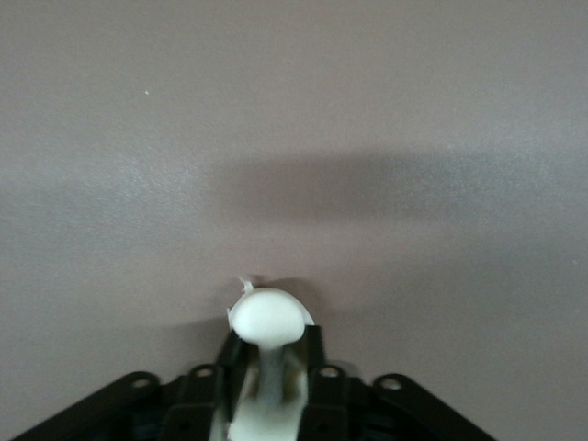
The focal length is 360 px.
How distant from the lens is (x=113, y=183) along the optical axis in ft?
0.518

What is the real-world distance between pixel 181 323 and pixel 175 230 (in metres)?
0.044

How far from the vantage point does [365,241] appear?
6.52 inches

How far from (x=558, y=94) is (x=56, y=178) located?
0.231 meters

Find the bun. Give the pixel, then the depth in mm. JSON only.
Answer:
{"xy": [266, 317], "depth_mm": 146}

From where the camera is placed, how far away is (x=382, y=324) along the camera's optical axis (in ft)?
0.557

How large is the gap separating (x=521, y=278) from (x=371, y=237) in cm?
7.7

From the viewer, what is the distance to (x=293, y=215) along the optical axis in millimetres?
163

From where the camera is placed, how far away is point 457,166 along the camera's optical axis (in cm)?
16.4

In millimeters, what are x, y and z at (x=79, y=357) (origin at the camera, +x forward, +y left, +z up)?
(165, 101, -62)

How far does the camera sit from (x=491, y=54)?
0.160 m

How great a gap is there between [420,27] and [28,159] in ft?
0.601

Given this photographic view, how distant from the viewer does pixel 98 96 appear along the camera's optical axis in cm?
15.4

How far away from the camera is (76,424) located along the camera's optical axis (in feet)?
0.298

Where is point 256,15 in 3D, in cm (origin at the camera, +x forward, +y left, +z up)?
(15.4, 1.7, 9.1)
